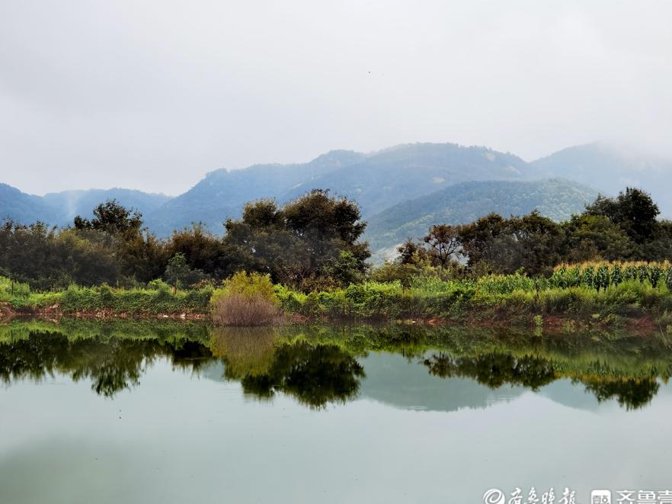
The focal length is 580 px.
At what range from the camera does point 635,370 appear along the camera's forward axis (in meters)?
11.0

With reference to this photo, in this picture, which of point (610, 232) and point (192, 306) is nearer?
point (192, 306)

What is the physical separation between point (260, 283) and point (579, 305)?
10.1 meters

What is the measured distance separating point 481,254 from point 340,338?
42.2 ft

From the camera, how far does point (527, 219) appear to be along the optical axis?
88.1 ft

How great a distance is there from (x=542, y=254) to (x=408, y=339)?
12279 mm

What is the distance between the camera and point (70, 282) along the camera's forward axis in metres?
24.5

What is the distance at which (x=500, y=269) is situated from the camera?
25.0 metres

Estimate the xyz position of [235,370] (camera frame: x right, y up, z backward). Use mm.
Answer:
(-1896, -2233, -10914)

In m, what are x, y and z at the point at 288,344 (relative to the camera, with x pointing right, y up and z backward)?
(-1.20, -2.32, -14.61)

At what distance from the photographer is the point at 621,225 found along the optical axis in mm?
28612

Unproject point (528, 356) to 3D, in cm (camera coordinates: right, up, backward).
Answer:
(418, -227, -1255)

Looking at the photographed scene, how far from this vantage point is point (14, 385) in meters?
9.69

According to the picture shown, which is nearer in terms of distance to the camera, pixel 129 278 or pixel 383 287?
pixel 383 287

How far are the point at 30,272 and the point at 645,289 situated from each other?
23.6m

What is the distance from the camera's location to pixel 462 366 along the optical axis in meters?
11.4

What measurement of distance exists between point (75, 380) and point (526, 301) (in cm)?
1341

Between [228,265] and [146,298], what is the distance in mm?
4873

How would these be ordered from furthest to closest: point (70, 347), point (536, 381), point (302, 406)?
1. point (70, 347)
2. point (536, 381)
3. point (302, 406)

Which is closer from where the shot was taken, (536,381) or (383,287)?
(536,381)

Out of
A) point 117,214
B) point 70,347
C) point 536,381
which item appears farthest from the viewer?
point 117,214

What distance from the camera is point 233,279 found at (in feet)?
64.1

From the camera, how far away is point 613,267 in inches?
736
